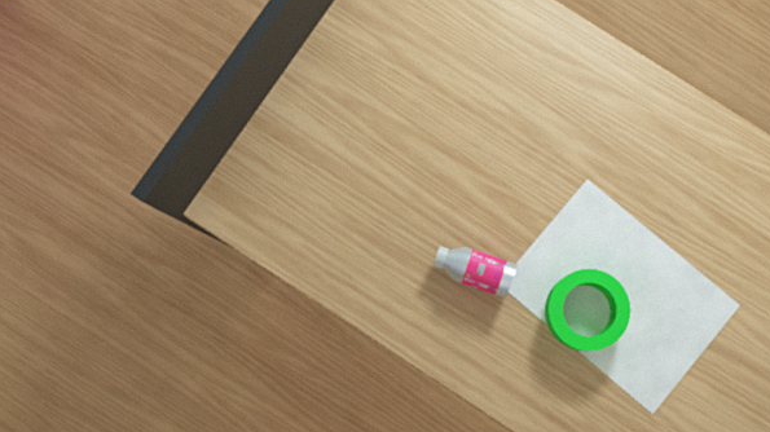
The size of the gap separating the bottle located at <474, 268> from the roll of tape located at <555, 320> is 2.3 inches.
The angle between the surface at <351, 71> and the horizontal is 0°.
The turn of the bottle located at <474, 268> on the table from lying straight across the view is 20°.
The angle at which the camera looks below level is 80°.
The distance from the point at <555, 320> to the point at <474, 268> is 5.3 inches.
